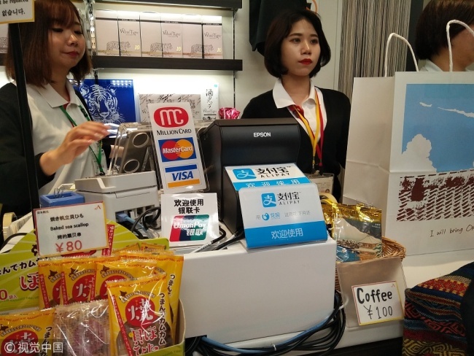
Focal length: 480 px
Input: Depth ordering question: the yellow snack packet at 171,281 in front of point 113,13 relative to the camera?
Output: yes
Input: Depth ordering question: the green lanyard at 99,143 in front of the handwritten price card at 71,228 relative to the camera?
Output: no
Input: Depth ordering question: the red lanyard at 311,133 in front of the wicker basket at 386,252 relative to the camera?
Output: no
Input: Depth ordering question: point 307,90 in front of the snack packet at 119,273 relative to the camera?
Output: no
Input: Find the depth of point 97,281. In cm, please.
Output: 74.0cm
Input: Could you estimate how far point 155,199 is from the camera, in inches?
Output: 38.9in
